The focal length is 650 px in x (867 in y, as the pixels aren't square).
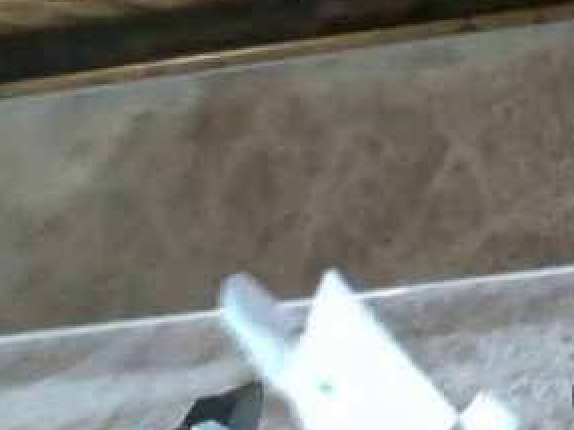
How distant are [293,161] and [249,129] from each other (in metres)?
0.031

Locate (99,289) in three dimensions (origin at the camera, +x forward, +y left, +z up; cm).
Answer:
(45.8, 12.3, -3.7)

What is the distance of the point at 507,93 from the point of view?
0.384 metres

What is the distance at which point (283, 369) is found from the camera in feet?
1.149

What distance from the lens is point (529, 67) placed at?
37.8 centimetres

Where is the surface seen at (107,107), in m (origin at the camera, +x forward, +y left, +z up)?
(0.424, 0.110, 0.051)

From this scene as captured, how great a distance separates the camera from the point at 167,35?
404mm

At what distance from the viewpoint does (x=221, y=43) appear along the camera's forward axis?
40.3cm

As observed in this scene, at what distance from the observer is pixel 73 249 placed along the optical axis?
45.3cm

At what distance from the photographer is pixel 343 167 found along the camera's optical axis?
0.412 metres

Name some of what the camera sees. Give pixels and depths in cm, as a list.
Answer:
- packet (361, 377): 32.1 cm

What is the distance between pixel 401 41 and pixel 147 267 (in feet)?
0.659

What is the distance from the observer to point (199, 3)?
392 millimetres

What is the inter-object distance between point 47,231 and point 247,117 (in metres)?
0.147

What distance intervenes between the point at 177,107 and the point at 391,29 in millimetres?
137
